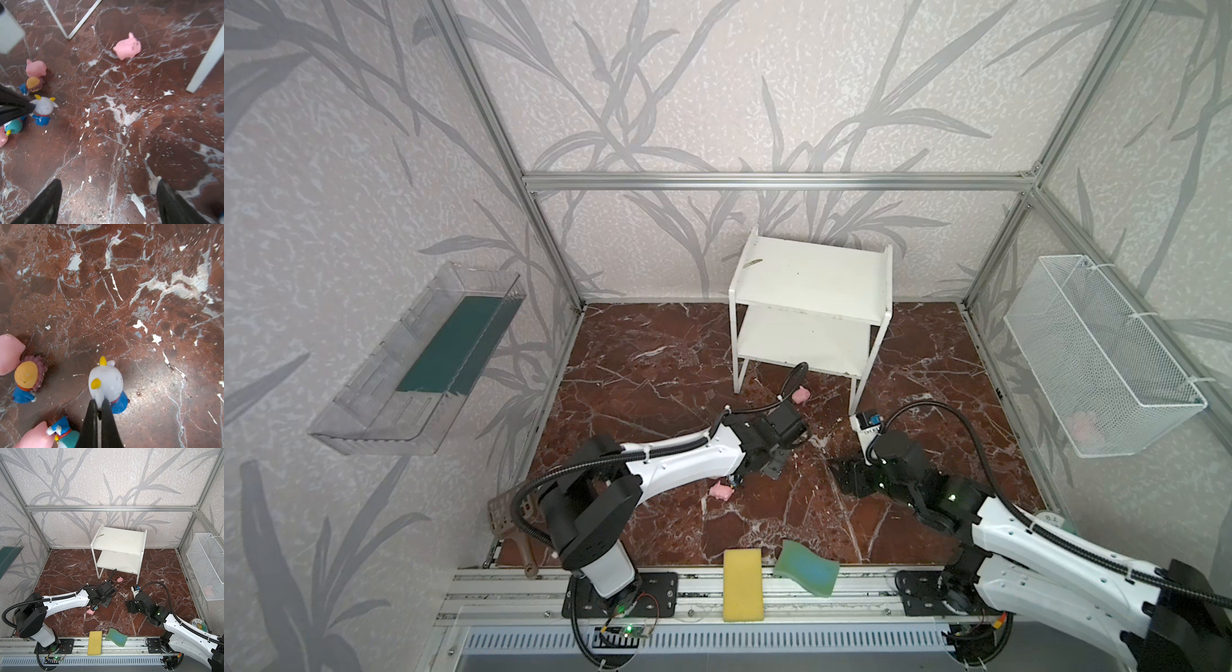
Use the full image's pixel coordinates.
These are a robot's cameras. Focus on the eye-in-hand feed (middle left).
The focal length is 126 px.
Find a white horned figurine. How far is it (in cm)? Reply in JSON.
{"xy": [104, 379], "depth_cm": 9.6}
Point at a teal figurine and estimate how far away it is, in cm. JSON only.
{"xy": [66, 434], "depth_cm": 13.5}
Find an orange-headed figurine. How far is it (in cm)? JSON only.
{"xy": [27, 377], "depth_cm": 13.0}
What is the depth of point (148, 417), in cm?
14.3
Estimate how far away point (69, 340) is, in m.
0.151
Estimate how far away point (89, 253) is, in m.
0.146
